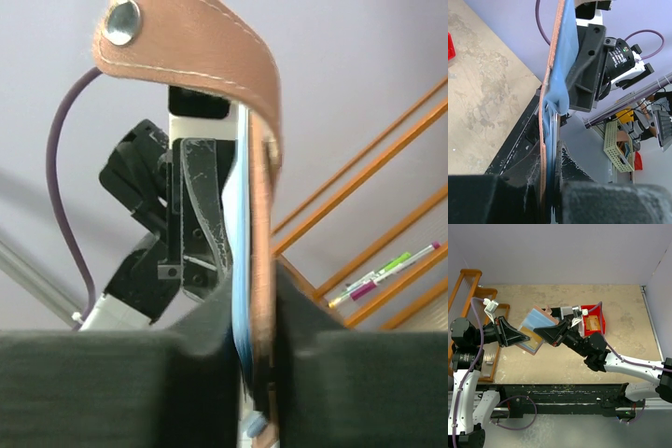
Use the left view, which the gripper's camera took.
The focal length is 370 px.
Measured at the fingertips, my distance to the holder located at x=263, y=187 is 63 millimetres.
